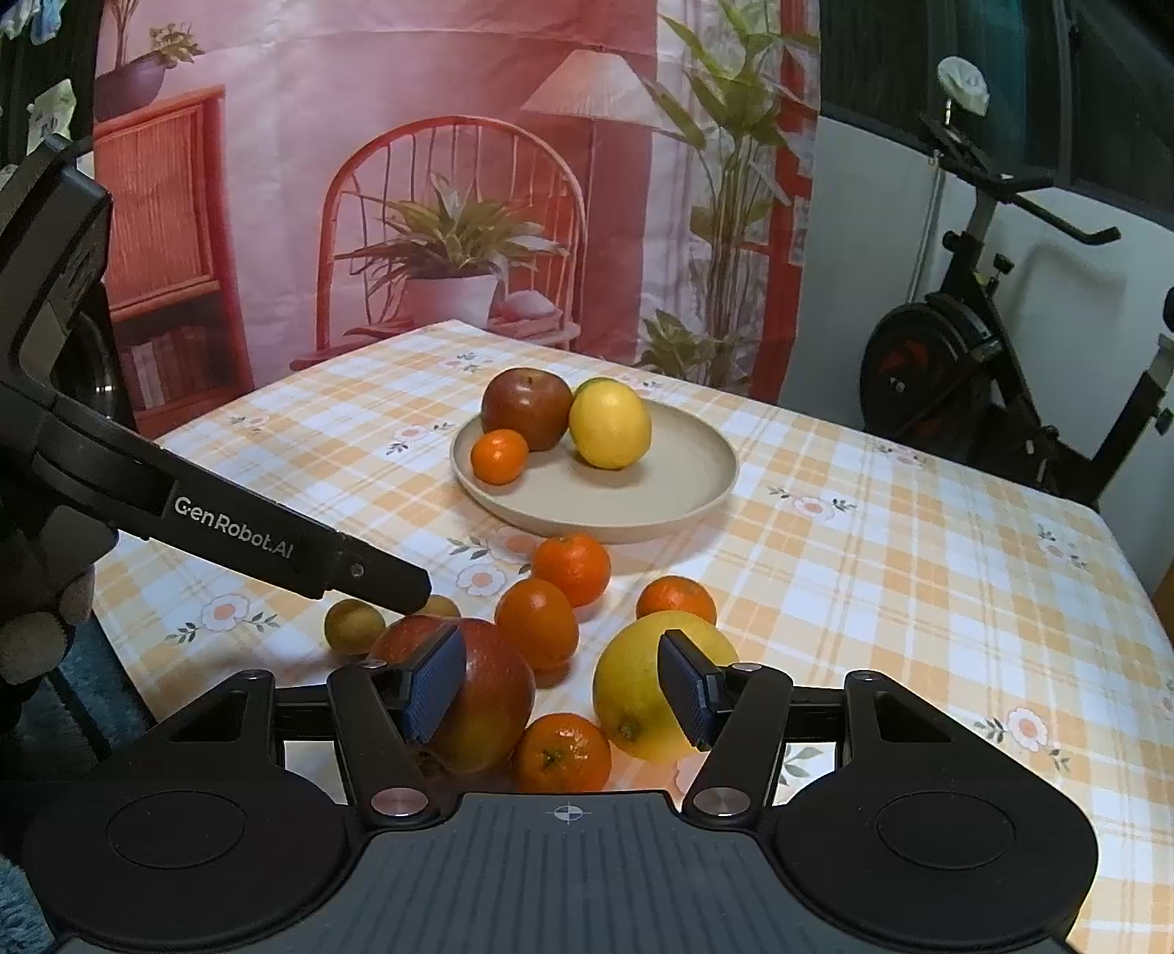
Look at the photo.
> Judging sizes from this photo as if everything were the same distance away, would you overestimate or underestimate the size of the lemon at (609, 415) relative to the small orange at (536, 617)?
underestimate
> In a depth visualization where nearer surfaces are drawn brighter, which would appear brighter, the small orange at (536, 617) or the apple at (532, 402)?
the small orange
